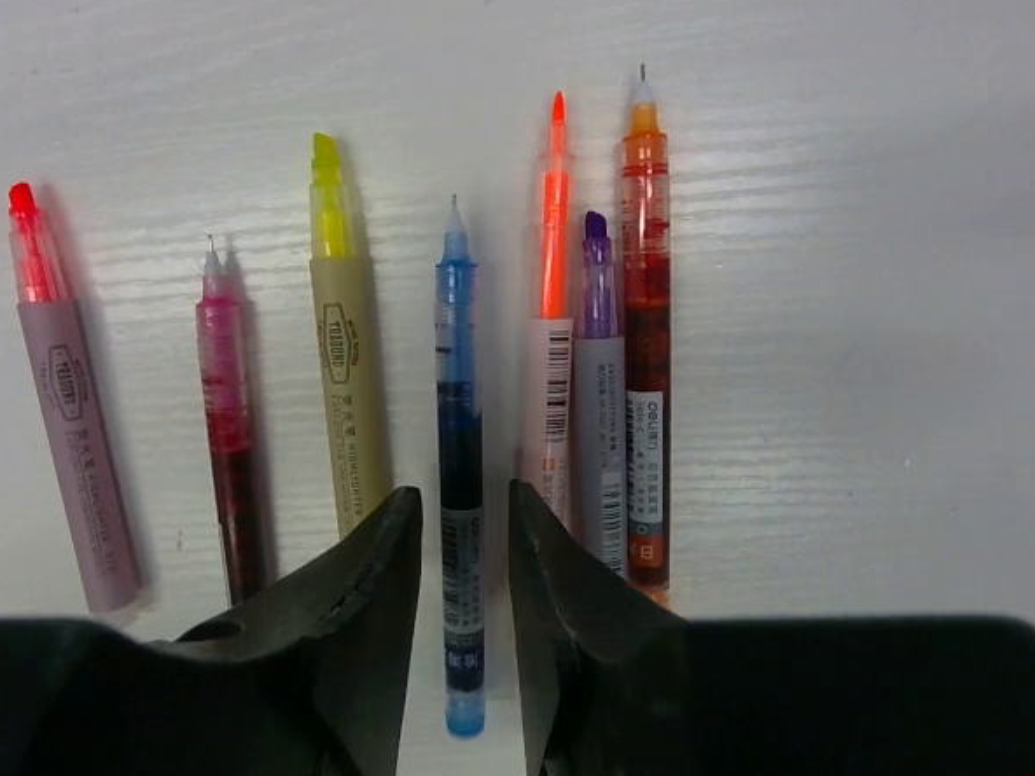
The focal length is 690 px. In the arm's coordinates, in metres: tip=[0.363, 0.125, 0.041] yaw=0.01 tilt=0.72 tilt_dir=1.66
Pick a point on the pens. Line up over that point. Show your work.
Pens: at (336, 355)
Going straight down, the gripper lands at: (463, 501)
Offset right in the picture ≈ -0.028 m
Offset up in the picture ≈ 0.031 m
Picture right, in the arm's axes = (cos(yaw), sin(yaw)) = (cos(0.01), sin(0.01)) = (1.000, 0.010)
Picture up, in the arm's axes = (-sin(yaw), cos(yaw)) = (-0.010, 1.000)
Move = offset right × picture right + offset up × picture up = -0.028 × (1.000, 0.010) + 0.031 × (-0.010, 1.000) = (-0.028, 0.031) m
New position = tip + move = (0.363, 0.125) + (-0.028, 0.031) = (0.335, 0.156) m
Length of the move = √((-0.028)² + 0.031²) = 0.042 m
Lined up before the move (within 0.02 m)? 0.042 ≥ 0.02, so no
